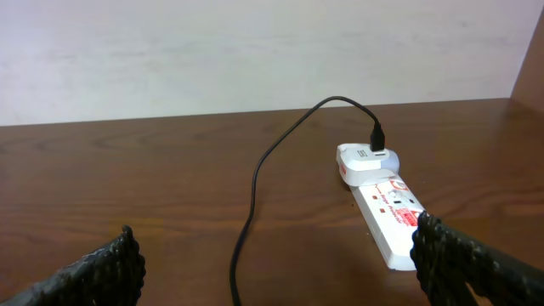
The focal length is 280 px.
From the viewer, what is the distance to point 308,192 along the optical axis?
37.2 centimetres

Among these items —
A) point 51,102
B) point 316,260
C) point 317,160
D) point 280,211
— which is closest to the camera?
point 316,260

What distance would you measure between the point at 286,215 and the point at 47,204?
13.02 inches

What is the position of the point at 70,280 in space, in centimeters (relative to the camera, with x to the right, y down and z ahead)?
(-4.8, 3.1, 6.5)

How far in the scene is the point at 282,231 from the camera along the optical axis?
1.038 feet

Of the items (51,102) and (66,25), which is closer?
(66,25)

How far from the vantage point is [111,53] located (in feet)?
1.757

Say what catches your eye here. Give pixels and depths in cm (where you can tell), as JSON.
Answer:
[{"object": "cable", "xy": [254, 189]}, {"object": "socket", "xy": [387, 213], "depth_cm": 29.3}, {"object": "pale wall", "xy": [256, 51], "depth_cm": 54.5}]

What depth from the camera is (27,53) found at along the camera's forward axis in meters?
0.531

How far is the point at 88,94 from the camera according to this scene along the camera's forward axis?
1.892 ft

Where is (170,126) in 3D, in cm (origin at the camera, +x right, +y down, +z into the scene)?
(-20.5, -5.3, 56.9)

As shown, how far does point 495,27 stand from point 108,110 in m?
0.817

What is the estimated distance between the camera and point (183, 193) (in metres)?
0.383

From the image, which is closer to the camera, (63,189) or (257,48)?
(63,189)

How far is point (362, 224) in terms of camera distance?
0.317 m

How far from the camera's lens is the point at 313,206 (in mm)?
348

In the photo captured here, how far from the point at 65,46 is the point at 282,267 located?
0.573 metres

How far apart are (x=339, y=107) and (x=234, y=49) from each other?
0.845 feet
